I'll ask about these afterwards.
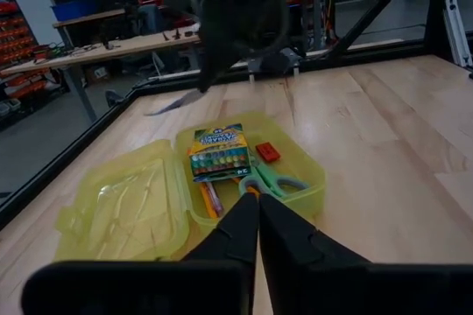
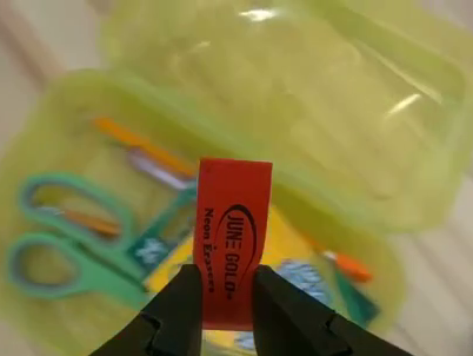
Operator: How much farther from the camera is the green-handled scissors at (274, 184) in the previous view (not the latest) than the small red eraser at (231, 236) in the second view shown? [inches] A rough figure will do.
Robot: 9
